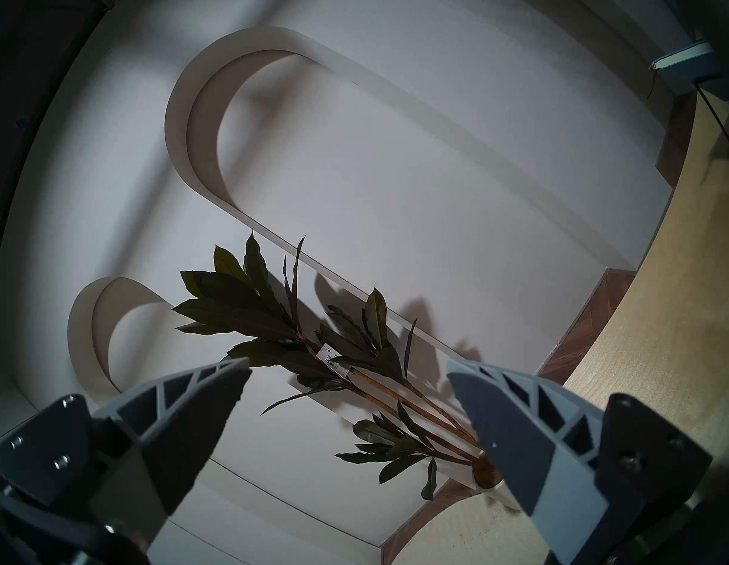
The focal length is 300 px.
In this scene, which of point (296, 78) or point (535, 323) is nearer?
point (296, 78)

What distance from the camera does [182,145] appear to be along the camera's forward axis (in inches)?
49.11

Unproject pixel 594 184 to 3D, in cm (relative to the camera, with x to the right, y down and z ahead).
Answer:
(100.3, -42.4, 115.3)

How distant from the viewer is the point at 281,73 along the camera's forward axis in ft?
4.120

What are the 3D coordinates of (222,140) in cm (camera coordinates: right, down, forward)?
(-67.9, -68.4, 130.2)

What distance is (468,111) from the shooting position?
1.113 m

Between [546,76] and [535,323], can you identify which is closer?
[546,76]

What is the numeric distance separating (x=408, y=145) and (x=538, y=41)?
2.988 ft

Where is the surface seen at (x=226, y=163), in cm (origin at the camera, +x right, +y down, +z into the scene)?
(-65.5, -57.1, 131.8)

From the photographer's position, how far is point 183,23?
1042 millimetres

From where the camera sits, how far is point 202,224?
3.802ft

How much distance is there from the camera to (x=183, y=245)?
1.172 metres

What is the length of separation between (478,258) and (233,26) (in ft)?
5.000

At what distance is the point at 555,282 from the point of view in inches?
54.40

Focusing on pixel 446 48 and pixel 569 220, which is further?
pixel 569 220

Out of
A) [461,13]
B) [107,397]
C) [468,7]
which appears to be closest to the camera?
[461,13]

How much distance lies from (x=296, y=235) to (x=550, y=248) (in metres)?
1.219

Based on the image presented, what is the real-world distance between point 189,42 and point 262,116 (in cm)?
47.7

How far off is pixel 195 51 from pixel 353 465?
2.143 metres

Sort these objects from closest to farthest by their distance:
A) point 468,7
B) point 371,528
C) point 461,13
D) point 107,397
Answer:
point 461,13, point 468,7, point 107,397, point 371,528

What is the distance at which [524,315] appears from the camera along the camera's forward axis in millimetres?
1409

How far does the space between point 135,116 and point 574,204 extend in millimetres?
1976

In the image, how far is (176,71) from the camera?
1.076m
